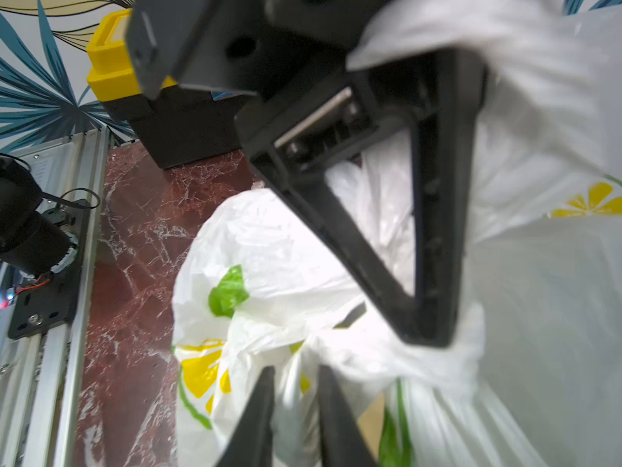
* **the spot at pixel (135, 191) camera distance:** 42 cm
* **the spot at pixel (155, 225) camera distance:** 38 cm
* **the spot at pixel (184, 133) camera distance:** 40 cm
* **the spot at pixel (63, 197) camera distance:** 42 cm
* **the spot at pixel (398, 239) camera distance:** 8 cm
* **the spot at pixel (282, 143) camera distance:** 8 cm
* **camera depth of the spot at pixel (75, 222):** 38 cm
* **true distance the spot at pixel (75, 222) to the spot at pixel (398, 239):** 49 cm
